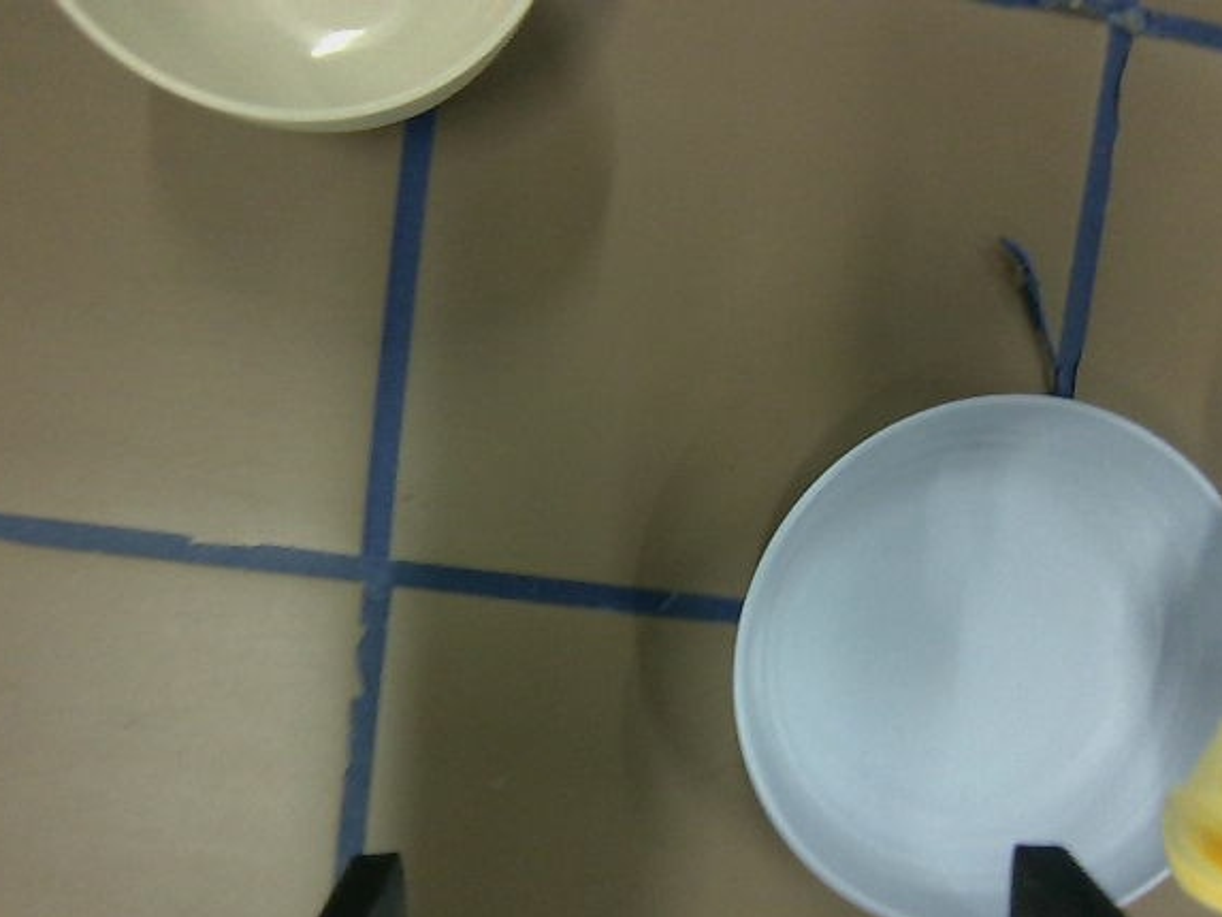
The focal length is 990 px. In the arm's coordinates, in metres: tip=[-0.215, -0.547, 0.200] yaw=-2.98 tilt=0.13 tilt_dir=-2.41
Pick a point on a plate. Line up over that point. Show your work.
Plate: pixel (1001, 664)
Going straight down, the gripper lands at: (603, 649)
Error right in the image ~ 0.150 m
Error up in the image ~ -0.011 m
Image right, in the arm's axes = (cos(yaw), sin(yaw)) = (cos(-2.98), sin(-2.98)) = (-0.987, -0.161)
Image up, in the arm's axes = (-sin(yaw), cos(yaw)) = (0.161, -0.987)
Move = error right * image right + error up * image up = 0.150 * (-0.987, -0.161) + (-0.011) * (0.161, -0.987) = (-0.150, -0.013) m
Goal = tip + move = (-0.215, -0.547) + (-0.150, -0.013) = (-0.365, -0.560) m
Distance to move = sqrt((-0.150)**2 + (-0.013)**2) = 0.151 m
Lined up already (within 0.02 m)? 0.151 >= 0.02, so no
